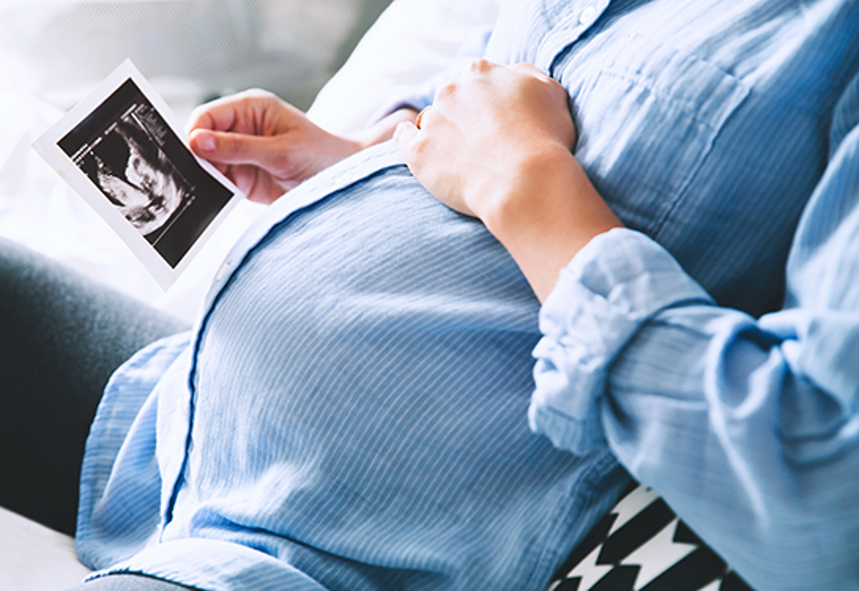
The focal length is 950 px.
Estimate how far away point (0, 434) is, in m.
0.661
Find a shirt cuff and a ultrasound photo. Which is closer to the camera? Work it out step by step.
Shirt cuff: pixel (598, 330), depth ≈ 43.6 cm
Ultrasound photo: pixel (145, 172), depth ≈ 62.9 cm
Depths: 43.6 < 62.9
Answer: shirt cuff
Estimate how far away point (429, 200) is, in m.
0.564
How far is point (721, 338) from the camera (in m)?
0.422
